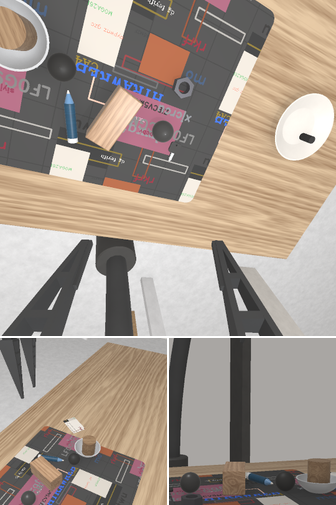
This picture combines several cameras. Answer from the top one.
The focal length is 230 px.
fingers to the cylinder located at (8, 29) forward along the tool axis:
9 in.
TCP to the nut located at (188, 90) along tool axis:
13 in.
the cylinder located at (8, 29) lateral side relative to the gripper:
Left.
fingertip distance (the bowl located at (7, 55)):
14 in.
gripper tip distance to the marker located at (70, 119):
12 in.
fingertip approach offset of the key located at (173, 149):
12 in.
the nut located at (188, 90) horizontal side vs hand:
Right.
